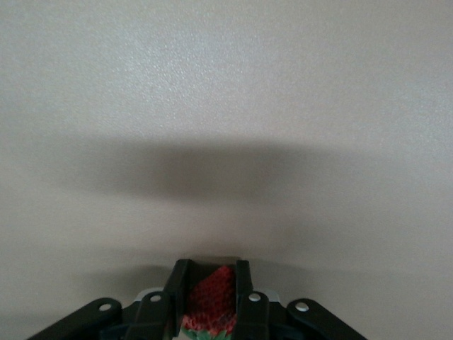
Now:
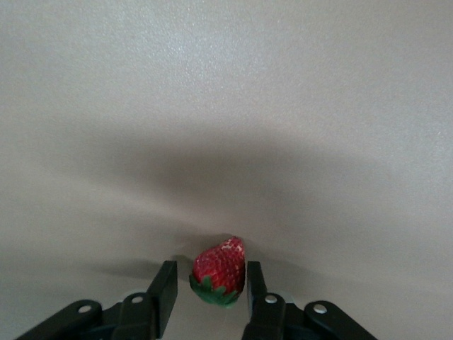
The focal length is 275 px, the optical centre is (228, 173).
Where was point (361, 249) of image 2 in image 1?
[429, 305]
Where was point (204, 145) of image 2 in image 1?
[263, 239]
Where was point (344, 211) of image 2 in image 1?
[405, 273]
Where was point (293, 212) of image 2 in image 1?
[356, 283]
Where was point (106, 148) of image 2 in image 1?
[173, 258]
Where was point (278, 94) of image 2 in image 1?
[326, 180]
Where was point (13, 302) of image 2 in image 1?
out of view
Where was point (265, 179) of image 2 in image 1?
[325, 258]
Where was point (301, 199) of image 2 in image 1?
[362, 269]
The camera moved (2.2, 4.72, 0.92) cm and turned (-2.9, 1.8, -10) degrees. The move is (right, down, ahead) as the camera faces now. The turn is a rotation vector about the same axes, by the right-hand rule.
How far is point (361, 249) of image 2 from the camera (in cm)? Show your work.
In image 1: (429, 305)
Lens distortion: small
Corrected for the turn = (429, 305) rotated by (2.9, -1.8, 10) degrees = (388, 316)
Shift in y = 316 - 249 = 67 px
Pixels from centre = 316 - 173 = 143 px
Depth = (focal length * move down - pixels from centre * move ahead) / shift = (275 * 4.72 - 143 * 0.92) / 67 = (1298 - 131.56) / 67 = 1166.44 / 67 = 17.4 cm
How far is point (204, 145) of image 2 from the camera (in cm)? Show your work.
In image 1: (263, 239)
Lens distortion: small
Corrected for the turn = (263, 239) rotated by (2.9, -1.8, 10) degrees = (243, 229)
Shift in y = 229 - 145 = 84 px
Pixels from centre = 229 - 173 = 56 px
Depth = (focal length * move down - pixels from centre * move ahead) / shift = (275 * 4.72 - 56 * 0.92) / 84 = (1298 - 51.52) / 84 = 1246.48 / 84 = 14.8 cm
